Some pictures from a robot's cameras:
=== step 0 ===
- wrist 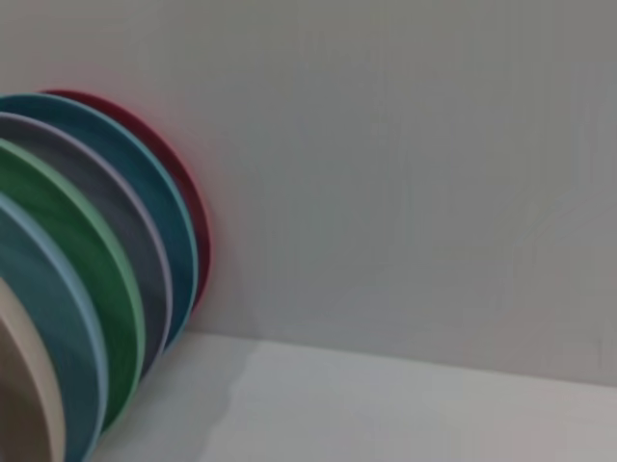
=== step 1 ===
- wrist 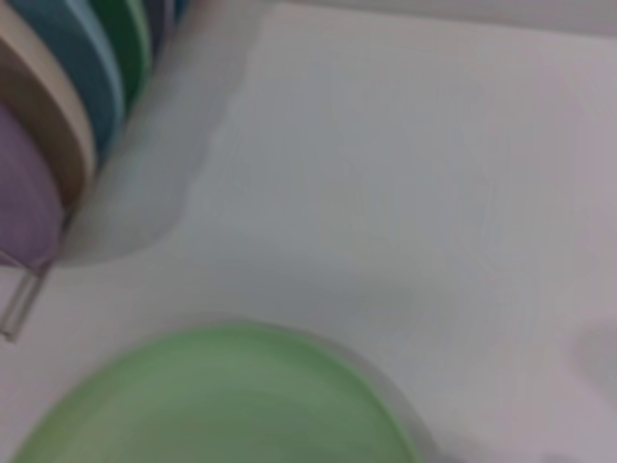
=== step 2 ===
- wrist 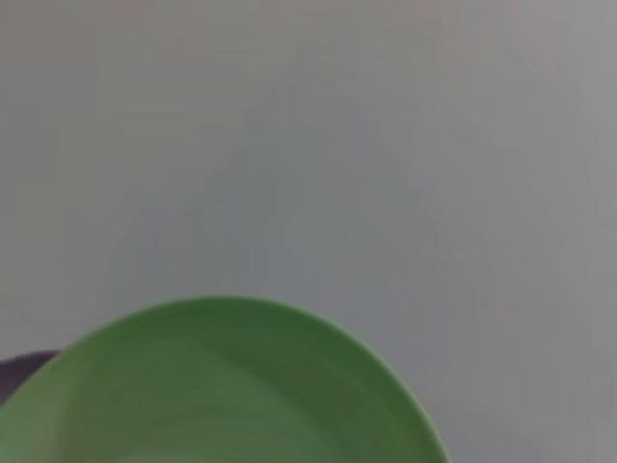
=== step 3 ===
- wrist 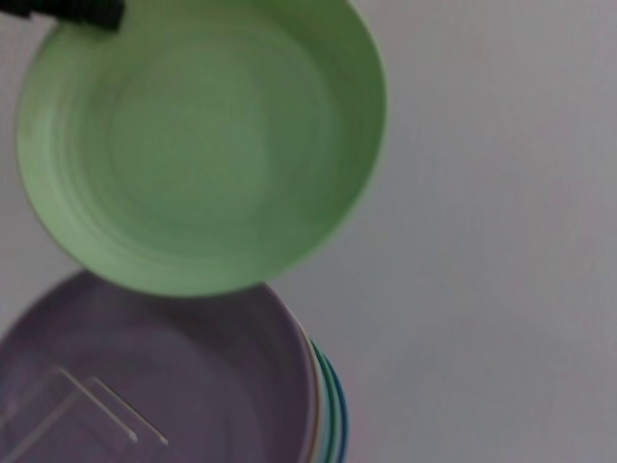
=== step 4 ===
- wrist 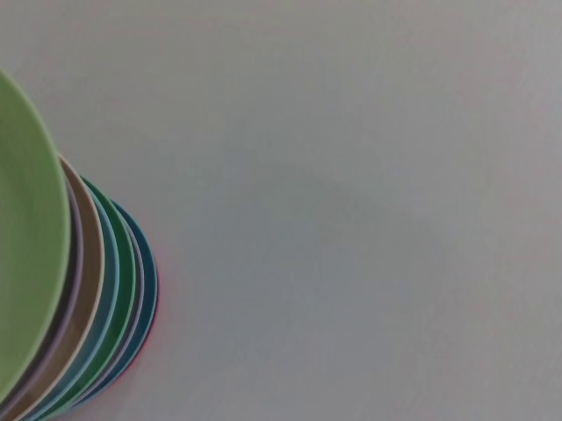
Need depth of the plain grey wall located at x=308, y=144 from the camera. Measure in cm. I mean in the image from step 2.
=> around 58.4 centimeters
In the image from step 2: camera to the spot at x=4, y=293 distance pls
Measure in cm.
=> around 53.8 centimeters
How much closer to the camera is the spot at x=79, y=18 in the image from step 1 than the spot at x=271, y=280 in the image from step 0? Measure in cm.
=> 13.0 centimeters
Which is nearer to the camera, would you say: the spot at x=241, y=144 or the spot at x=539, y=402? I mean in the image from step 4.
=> the spot at x=539, y=402
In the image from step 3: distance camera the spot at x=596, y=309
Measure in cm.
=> around 49.4 centimeters
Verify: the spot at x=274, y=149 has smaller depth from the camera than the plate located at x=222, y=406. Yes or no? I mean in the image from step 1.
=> no
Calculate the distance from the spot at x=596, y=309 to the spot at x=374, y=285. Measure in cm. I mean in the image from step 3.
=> around 18.7 centimeters
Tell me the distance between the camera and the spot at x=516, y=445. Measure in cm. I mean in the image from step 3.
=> around 47.0 centimeters
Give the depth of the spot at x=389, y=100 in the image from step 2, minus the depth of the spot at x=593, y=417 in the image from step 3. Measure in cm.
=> 13.0 centimeters
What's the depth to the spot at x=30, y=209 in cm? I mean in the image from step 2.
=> around 55.9 centimeters
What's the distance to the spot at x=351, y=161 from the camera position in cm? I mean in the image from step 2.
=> around 57.9 centimeters
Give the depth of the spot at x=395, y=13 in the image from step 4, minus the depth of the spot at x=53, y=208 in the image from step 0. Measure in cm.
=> 22.9 centimeters
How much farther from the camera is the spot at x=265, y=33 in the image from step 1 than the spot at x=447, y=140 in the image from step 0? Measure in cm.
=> 9.7 centimeters
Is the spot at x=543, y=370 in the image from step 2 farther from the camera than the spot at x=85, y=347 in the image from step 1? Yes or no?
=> yes
